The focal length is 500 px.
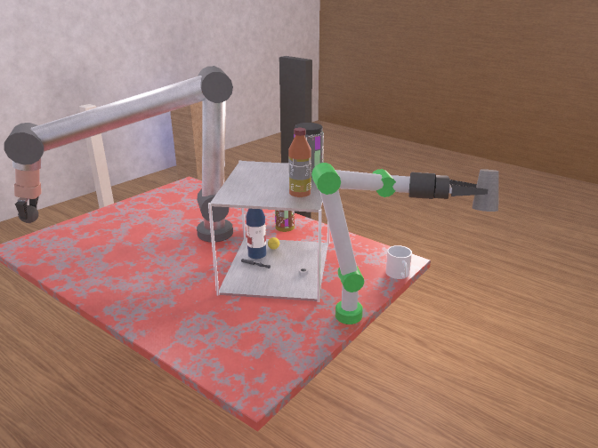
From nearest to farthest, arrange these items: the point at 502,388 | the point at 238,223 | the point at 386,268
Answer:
the point at 386,268 < the point at 238,223 < the point at 502,388

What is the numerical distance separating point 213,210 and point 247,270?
265 millimetres

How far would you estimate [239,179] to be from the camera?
149.9 centimetres

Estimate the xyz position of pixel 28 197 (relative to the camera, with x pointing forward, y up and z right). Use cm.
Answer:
(154.4, 7.7, -79.2)

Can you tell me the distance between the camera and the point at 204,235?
1.746 meters

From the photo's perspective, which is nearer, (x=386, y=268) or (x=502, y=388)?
(x=386, y=268)

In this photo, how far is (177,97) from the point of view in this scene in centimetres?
153.3

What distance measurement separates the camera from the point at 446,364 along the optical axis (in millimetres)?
2206

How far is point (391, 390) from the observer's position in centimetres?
207.2

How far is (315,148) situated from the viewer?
145.3 cm

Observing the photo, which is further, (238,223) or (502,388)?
(502,388)

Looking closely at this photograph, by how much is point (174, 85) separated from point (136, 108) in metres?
0.131

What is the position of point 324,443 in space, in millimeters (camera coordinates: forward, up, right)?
(1851, -806, 94)

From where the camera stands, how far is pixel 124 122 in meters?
1.525

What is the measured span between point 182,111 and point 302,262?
59.95 inches

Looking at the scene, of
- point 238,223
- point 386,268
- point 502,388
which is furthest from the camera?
point 502,388

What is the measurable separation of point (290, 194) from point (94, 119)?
0.611m

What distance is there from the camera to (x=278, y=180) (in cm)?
148.8

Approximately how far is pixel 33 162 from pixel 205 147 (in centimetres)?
48.0

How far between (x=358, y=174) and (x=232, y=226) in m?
0.693

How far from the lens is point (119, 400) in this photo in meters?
2.062

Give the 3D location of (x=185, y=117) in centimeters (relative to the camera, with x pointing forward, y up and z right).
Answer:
(279.3, 57.8, -61.3)
